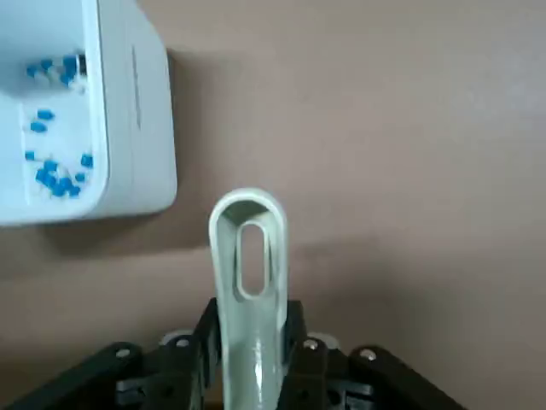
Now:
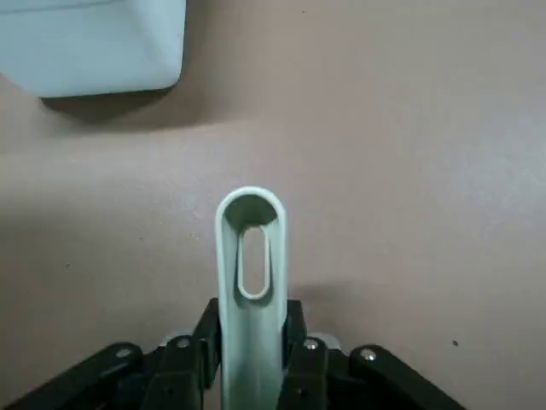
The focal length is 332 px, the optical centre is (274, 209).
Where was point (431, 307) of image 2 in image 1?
out of view
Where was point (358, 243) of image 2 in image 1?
hidden
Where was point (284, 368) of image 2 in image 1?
moved
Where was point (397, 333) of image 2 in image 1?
out of view
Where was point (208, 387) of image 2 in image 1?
on the gripper
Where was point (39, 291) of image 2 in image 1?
out of view
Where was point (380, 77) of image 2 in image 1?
[386, 188]
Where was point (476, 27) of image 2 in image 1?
[492, 124]
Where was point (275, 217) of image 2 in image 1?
moved
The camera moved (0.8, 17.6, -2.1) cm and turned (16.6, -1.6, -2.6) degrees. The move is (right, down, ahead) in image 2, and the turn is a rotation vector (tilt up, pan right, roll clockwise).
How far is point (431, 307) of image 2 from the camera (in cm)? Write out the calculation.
In image 1: out of view, so can't triangulate
Depth by eye ≈ 22.3 cm
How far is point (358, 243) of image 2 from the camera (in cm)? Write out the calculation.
In image 1: hidden, so can't triangulate
Depth by eye ≈ 23.8 cm
